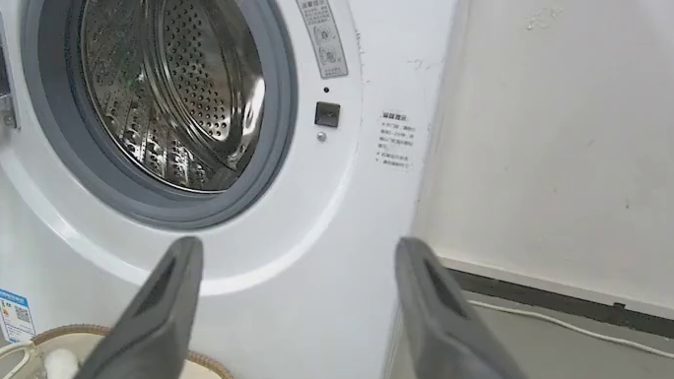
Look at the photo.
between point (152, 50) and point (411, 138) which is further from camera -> Point (152, 50).
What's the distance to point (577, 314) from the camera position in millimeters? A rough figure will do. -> About 1017 mm.
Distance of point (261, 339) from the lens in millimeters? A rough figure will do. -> About 558 mm.
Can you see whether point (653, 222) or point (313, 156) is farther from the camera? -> Point (653, 222).
